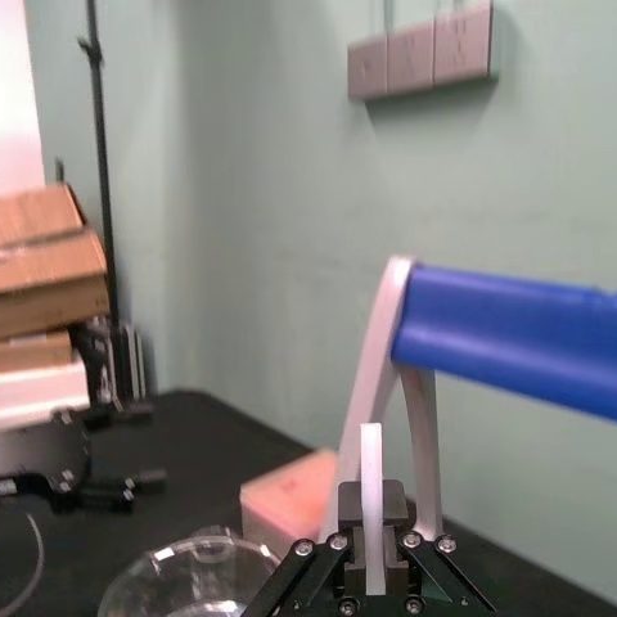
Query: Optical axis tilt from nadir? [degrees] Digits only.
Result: 78
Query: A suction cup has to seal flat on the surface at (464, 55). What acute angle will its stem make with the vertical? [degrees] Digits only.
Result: 89
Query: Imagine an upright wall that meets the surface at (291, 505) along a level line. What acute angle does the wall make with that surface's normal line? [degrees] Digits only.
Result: 3
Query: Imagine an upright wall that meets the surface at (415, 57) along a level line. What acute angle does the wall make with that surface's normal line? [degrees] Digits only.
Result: 89
